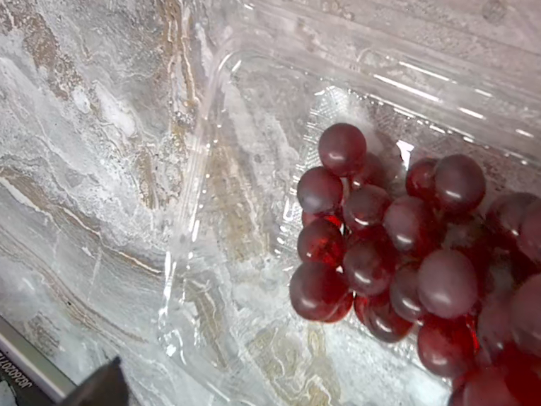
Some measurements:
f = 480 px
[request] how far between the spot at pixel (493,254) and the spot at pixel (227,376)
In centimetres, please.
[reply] 17.8 centimetres
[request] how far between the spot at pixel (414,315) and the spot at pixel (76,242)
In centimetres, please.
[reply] 24.9 centimetres
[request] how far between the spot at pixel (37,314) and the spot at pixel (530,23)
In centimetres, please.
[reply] 35.8 centimetres
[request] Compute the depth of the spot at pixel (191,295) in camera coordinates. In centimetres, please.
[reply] 28.6 centimetres
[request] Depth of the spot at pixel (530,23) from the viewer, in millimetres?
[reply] 155 millimetres
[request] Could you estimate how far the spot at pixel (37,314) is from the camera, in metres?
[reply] 0.377 metres
